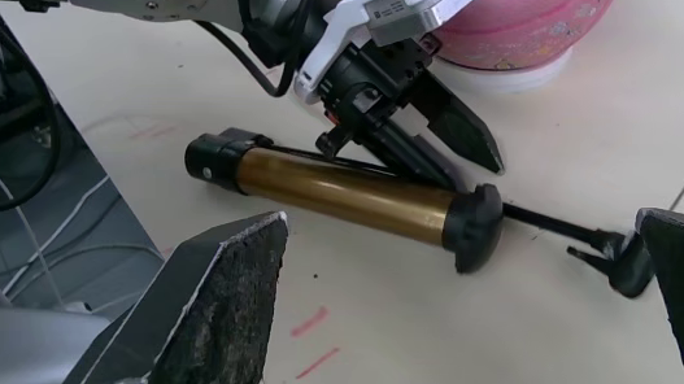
The camera sees the gold cylinder located at <369, 199> at a depth of 26 cm.
